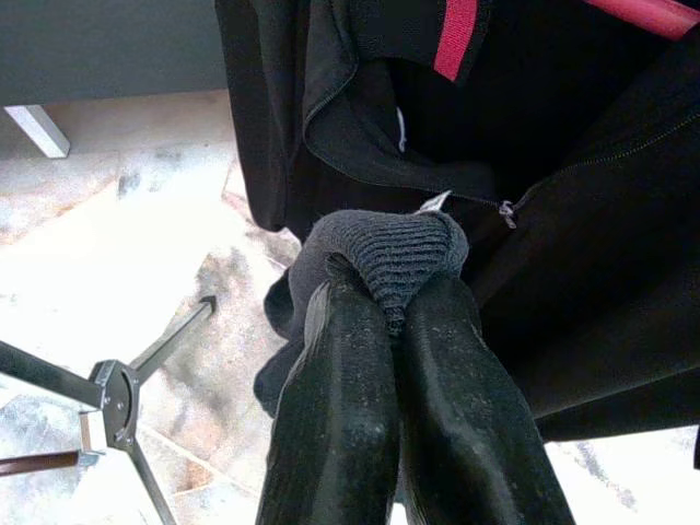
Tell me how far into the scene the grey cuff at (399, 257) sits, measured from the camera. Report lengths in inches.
3.0 in
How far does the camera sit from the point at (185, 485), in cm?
67.2 cm
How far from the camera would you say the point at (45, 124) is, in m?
0.880 m
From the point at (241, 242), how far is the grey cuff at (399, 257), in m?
0.826 m
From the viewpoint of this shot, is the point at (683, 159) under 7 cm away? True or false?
false
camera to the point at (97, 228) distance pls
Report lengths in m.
0.881 m
